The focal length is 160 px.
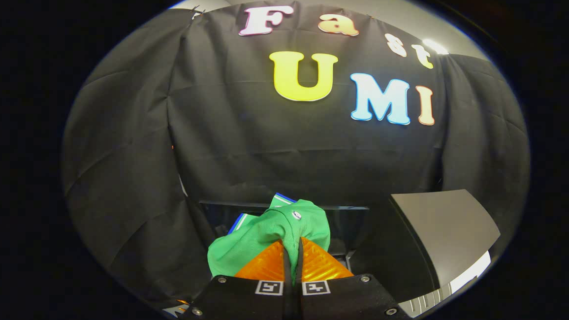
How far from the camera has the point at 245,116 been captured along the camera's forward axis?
2.276 feet

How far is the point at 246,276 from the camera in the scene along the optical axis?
70mm

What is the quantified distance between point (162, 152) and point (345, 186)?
3.060 feet

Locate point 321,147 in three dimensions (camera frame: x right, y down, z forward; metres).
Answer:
(0.179, -0.073, 0.778)

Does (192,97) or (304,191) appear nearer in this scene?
(192,97)

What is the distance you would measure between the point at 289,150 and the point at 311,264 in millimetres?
701

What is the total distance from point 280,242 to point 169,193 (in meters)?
0.71

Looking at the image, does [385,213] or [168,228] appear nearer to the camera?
[385,213]

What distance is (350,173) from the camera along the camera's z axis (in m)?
0.81

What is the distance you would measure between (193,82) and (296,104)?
1.611 feet

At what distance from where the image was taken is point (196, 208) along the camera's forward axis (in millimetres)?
722

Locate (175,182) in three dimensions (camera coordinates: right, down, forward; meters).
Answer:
(-0.514, 0.108, 0.628)

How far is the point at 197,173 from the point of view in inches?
26.79

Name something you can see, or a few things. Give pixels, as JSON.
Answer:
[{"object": "washing machine", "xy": [352, 223]}, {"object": "green garment", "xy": [269, 229]}]

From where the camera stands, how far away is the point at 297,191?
0.83 metres

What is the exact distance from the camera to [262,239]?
5.19 inches

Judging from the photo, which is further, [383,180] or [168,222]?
[383,180]

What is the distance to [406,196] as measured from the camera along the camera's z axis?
30.4cm
